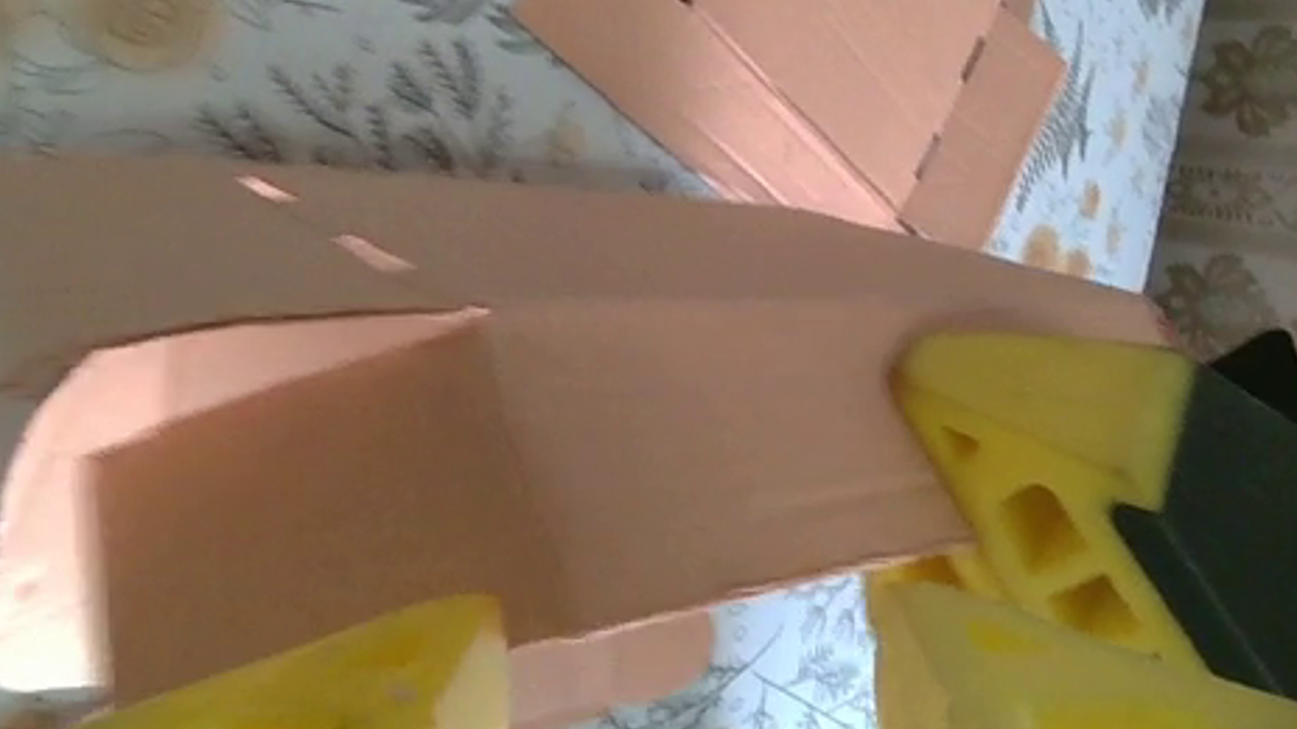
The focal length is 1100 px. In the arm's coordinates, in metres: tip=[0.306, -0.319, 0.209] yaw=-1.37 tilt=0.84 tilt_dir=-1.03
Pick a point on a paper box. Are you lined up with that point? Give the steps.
Paper box: pixel (245, 410)
Where the gripper would land if lowered straight down: (557, 573)
Gap right in the picture ≈ -0.015 m
Gap up in the picture ≈ 0.013 m
Picture right, in the arm's axes = (cos(yaw), sin(yaw)) = (cos(-1.37), sin(-1.37)) = (0.199, -0.980)
Picture up, in the arm's axes = (-sin(yaw), cos(yaw)) = (0.980, 0.199)
Move = gap right · picture right + gap up · picture up = -0.015 · (0.199, -0.980) + 0.013 · (0.980, 0.199) = (0.010, 0.017) m
Goal = tip + move = (0.306, -0.319) + (0.010, 0.017) = (0.316, -0.302) m
Distance to move = √(0.010² + 0.017²) = 0.01972 m
Lined up (within 0.02 m)? 0.01972 < 0.02, so yes
